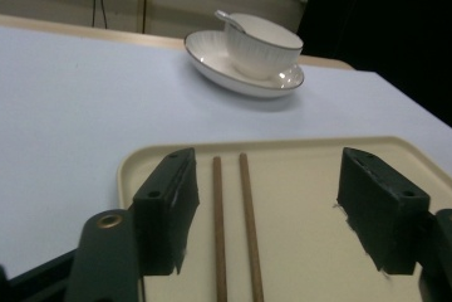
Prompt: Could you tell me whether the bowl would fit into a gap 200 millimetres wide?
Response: Yes

